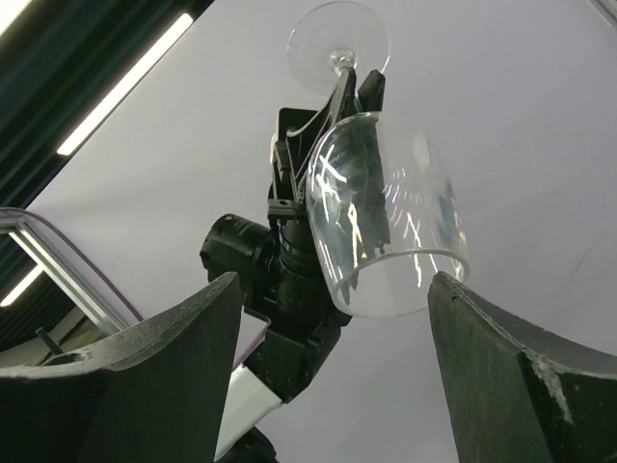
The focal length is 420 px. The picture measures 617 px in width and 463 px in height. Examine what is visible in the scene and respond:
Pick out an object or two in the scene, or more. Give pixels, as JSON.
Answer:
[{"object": "glass bowl", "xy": [381, 222]}]

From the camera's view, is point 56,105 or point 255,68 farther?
point 56,105

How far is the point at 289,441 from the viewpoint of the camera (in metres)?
0.805

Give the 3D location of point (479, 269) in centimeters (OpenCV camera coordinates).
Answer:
(30.4, 6.8, 71.8)

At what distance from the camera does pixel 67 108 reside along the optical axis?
2.485 m

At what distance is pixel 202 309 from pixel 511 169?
27.83 inches

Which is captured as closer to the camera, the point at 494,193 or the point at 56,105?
the point at 494,193

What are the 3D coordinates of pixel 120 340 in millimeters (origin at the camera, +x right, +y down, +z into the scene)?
(-39, 23, 90)

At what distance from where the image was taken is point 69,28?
206.7 centimetres

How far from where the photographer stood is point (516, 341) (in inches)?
3.21

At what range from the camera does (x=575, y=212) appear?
68.4cm

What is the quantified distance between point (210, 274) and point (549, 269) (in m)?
0.605

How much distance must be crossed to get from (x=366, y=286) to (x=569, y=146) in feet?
2.190

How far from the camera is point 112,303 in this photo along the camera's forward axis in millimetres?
826

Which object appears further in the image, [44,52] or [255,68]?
[44,52]

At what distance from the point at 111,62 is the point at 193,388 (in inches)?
108.47

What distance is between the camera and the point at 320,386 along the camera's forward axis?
0.783 m

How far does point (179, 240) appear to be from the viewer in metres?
0.796
